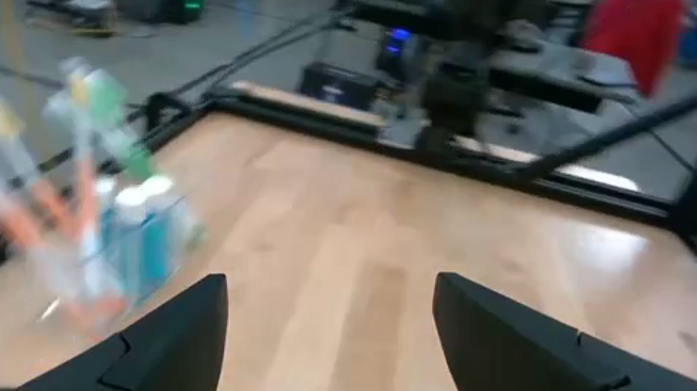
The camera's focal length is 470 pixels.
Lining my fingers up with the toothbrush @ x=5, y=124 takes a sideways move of 20.3 centimeters left.
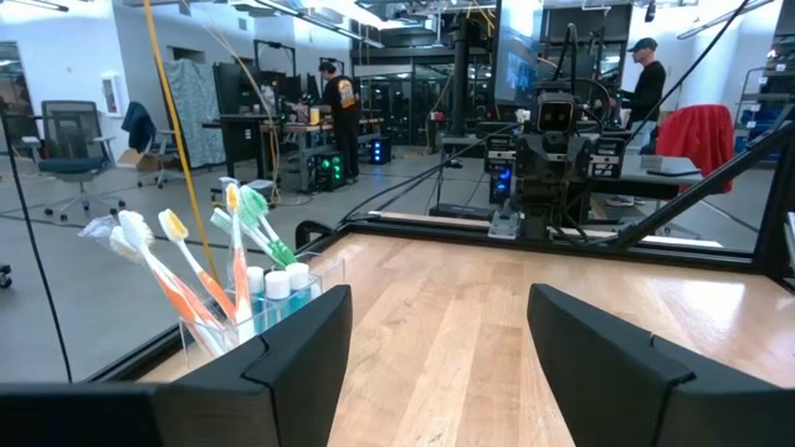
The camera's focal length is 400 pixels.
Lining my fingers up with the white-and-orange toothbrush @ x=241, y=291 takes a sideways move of 15.6 centimeters left.
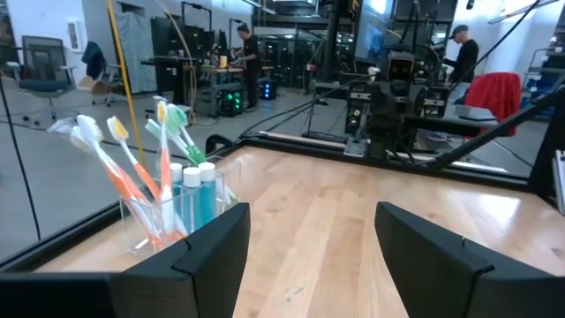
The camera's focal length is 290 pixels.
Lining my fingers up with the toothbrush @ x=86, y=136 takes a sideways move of 22.4 centimeters left.
